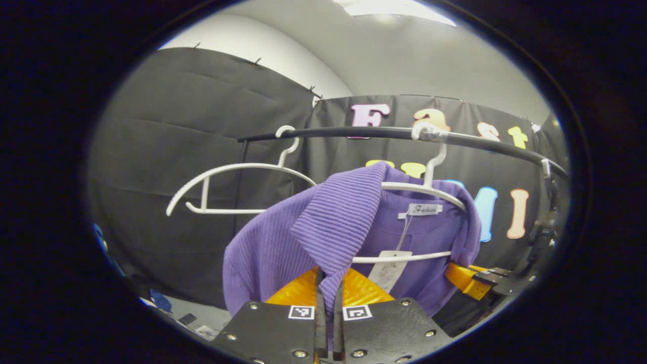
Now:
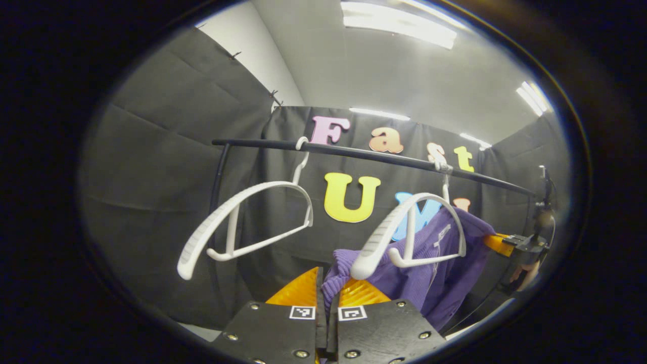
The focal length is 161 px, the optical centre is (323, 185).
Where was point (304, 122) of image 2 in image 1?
[344, 111]
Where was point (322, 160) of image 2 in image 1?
[363, 147]
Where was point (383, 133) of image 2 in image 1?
[426, 115]
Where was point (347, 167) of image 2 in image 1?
[389, 153]
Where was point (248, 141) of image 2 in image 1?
[262, 137]
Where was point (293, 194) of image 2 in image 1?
hidden
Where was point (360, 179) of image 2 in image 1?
[402, 165]
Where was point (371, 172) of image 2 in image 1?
[416, 158]
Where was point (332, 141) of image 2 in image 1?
[373, 128]
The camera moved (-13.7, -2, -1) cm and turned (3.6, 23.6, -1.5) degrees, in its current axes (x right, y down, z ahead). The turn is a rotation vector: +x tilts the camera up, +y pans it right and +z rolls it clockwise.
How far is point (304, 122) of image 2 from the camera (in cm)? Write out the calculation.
In image 1: (344, 111)
Lens distortion: too large to triangulate
Estimated depth: about 106.1 cm
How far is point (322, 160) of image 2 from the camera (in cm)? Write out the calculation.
In image 1: (363, 147)
Lens distortion: too large to triangulate
Estimated depth: about 96.6 cm
